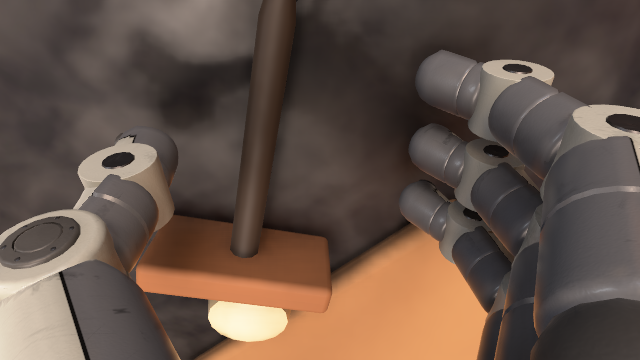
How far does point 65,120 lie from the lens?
0.182 metres

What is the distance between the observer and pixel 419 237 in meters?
0.212

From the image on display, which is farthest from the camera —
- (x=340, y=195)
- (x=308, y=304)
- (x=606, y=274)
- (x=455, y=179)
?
(x=340, y=195)

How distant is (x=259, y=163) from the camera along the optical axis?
0.172 meters

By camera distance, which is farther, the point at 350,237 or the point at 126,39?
the point at 350,237

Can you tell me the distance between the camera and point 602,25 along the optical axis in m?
0.161

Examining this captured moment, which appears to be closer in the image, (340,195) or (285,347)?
(340,195)

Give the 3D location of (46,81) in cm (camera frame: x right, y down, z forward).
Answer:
(-12.8, -4.6, 17.0)

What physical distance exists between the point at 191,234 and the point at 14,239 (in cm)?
11.5

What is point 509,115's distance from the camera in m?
0.106

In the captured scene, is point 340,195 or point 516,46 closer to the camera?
point 516,46

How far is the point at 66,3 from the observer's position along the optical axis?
5.95 inches

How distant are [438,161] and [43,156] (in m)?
0.200

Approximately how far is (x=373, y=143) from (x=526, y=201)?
93mm

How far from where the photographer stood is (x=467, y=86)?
12.2 centimetres

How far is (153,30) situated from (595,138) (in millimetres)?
164

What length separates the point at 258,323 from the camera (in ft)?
0.692

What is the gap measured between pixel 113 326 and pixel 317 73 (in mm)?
132

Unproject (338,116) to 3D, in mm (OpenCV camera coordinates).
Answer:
(9, -32, 184)

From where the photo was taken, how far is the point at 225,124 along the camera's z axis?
0.185 meters

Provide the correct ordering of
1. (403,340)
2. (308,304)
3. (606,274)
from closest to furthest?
(606,274) < (308,304) < (403,340)

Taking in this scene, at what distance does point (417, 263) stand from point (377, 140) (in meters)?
0.083

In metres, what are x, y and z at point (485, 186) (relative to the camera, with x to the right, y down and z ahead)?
(0.057, 0.002, 0.125)
